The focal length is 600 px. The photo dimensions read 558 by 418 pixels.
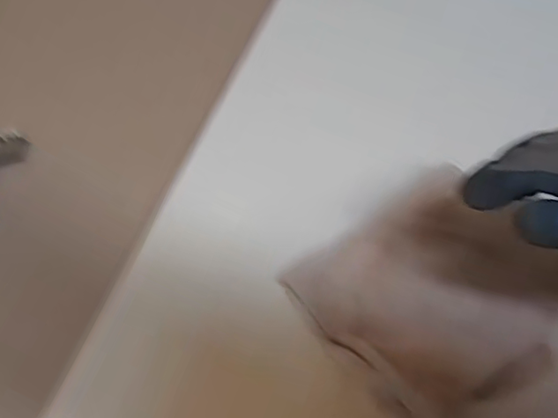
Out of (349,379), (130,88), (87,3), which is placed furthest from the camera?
(130,88)

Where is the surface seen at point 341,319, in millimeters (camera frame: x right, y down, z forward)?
(42, 74, 416)

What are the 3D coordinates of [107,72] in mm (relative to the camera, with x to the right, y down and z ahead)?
(-637, -506, 2198)

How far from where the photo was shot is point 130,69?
2.171m

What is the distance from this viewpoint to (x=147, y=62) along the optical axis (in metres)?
2.146

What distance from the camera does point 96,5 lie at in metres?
1.999

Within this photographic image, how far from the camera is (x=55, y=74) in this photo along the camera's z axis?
7.213 ft

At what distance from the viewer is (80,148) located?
7.956ft

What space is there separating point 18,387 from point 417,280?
29.1cm

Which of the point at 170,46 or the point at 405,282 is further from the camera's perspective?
the point at 170,46

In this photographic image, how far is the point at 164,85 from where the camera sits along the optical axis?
2234 millimetres

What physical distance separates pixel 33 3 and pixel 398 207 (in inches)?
76.05

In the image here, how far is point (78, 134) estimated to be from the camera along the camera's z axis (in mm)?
2375

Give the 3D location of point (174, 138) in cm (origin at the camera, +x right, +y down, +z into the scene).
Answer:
(-42.3, -28.5, 241.0)

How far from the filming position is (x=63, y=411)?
1.335ft

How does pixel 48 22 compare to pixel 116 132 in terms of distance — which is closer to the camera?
pixel 48 22

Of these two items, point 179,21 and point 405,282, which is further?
point 179,21

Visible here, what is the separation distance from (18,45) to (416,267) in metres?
2.058

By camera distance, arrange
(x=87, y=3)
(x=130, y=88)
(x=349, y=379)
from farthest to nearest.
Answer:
(x=130, y=88)
(x=87, y=3)
(x=349, y=379)

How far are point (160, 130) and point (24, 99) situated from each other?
52.4 centimetres

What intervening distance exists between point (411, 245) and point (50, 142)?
220.7cm

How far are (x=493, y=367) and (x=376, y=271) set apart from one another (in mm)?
98

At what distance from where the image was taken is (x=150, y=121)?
2334 millimetres
